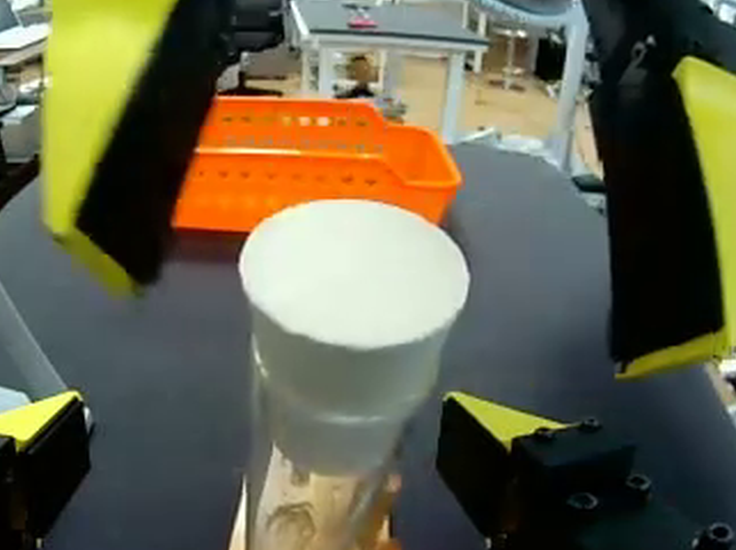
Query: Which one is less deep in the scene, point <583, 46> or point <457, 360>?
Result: Of point <583, 46> and point <457, 360>, the lower depth value goes to point <457, 360>.
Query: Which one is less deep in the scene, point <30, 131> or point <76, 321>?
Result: Of point <30, 131> and point <76, 321>, the lower depth value goes to point <76, 321>.
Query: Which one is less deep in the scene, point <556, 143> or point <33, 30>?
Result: Of point <556, 143> and point <33, 30>, the lower depth value goes to point <33, 30>.
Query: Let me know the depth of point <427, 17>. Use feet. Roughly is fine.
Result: Point <427, 17> sits 7 feet from the camera.
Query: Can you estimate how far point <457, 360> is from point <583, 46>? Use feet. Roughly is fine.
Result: Straight-line distance, point <583, 46> to point <457, 360>: 7 feet.
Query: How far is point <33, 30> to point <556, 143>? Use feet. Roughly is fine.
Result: Taking depth into account, point <33, 30> and point <556, 143> are 8 feet apart.
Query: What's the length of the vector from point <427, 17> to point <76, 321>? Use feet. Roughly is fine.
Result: A string stretched from point <427, 17> to point <76, 321> would measure 7 feet.
